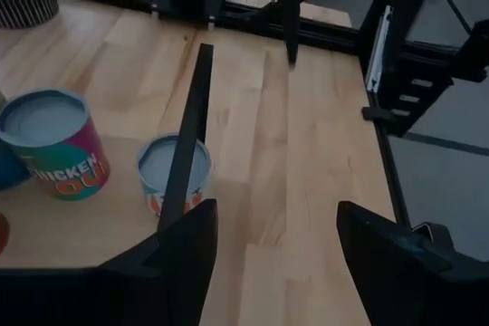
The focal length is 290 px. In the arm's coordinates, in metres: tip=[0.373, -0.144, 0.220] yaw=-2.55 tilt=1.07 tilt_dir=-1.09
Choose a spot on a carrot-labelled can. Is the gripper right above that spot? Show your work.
Carrot-labelled can: at (157, 166)
Where the gripper would land: below the picture
Gap right in the picture ~ -0.077 m
Gap up in the picture ~ 0.113 m
Picture right, in the arm's axes = (cos(yaw), sin(yaw)) = (cos(-2.55), sin(-2.55)) = (-0.830, -0.558)
Picture up, in the arm's axes = (-sin(yaw), cos(yaw)) = (0.558, -0.830)
Move = gap right * picture right + gap up * picture up = -0.077 * (-0.830, -0.558) + 0.113 * (0.558, -0.830) = (0.127, -0.051) m
Target = tip + move = (0.373, -0.144) + (0.127, -0.051) = (0.500, -0.195) m
Distance to move = sqrt(0.127**2 + (-0.051)**2) = 0.137 m
Lined up (within 0.02 m)? 0.137 >= 0.02, so no
